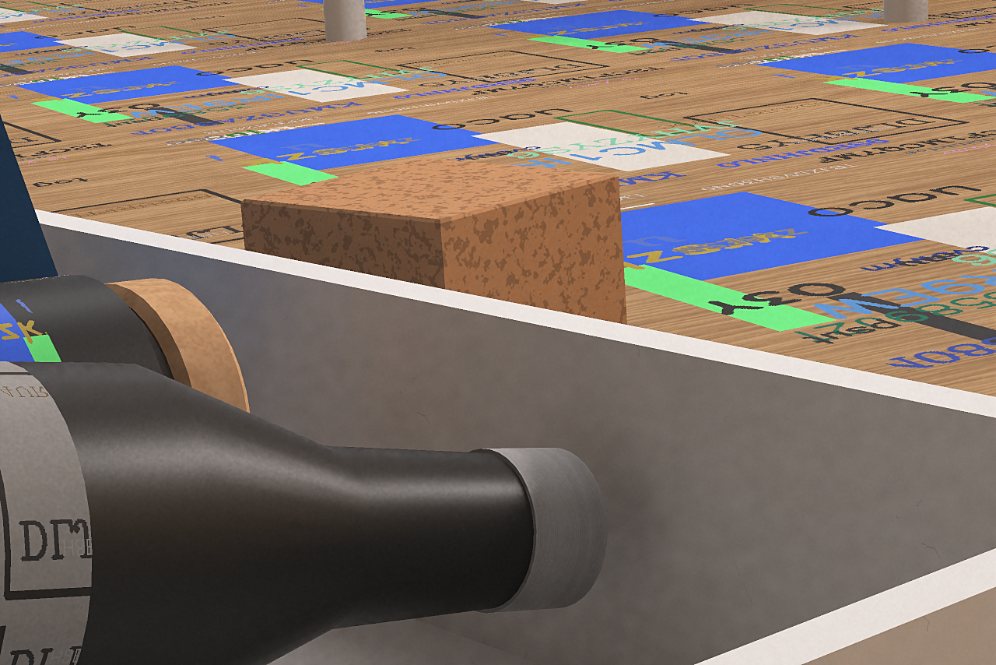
Input: Can you tell how far the spot at <774, 583> is from the camera? (Unit: centimeters) Tell me briefly.
Output: About 44.6 cm from the camera.
Input: Please verify whether the lens is less than 25 cm from the spot at <131, 596>. Reply YES or NO.
Output: NO
Input: Which is nearer in depth, the spot at <354, 570> or the spot at <310, 653>? Answer in a sentence.
Output: The nearer one is the spot at <354, 570>.
Input: Out of the spot at <444, 303> and the spot at <11, 664>, which one is the farther away? Tell me briefly.
Output: Probably the spot at <444, 303>.
